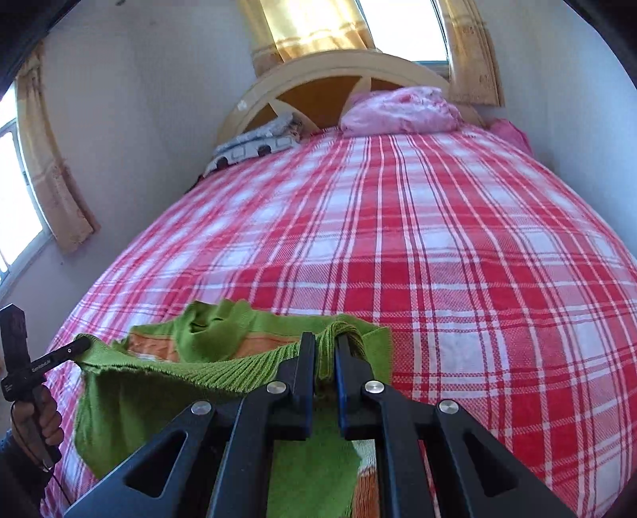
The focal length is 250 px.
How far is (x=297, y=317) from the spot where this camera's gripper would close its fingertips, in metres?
0.143

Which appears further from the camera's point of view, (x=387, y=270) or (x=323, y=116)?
(x=323, y=116)

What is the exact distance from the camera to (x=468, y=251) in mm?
277

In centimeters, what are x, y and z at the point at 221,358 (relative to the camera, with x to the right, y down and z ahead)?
(-11.1, 9.4, 24.6)

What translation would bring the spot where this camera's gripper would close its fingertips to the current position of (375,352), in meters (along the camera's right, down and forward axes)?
(0.045, 0.029, 0.065)

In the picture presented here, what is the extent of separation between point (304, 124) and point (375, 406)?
1601 mm

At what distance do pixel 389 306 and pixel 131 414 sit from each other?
0.295 meters

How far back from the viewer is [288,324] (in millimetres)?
263

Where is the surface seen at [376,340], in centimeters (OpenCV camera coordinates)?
(4.8, 5.7, 20.1)

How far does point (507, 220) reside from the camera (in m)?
0.301

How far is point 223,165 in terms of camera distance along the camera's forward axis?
1.230 m

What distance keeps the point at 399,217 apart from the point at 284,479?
38.2 cm

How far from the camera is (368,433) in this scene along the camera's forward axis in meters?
0.062

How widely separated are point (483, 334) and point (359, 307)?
13.8cm

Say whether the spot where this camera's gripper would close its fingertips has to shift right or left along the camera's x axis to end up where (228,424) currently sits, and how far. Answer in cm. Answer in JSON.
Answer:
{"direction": "left", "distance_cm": 3.0}

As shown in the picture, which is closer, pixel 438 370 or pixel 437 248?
pixel 438 370

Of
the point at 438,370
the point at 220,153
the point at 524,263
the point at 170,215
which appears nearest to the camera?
the point at 438,370

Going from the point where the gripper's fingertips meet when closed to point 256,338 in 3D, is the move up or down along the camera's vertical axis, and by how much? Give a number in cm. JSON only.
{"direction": "down", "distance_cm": 3.4}

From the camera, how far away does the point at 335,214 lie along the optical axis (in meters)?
0.441

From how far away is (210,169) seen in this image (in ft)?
4.121

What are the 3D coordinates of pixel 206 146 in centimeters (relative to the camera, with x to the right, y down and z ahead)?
(-90.5, -101.5, 159.6)

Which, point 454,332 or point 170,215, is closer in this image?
point 454,332

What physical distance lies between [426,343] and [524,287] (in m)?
0.145

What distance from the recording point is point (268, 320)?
10.71 inches

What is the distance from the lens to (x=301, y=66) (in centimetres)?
106.7

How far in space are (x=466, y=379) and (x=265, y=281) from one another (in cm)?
27.5

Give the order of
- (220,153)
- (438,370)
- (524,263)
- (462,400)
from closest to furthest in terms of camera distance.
1. (462,400)
2. (438,370)
3. (524,263)
4. (220,153)
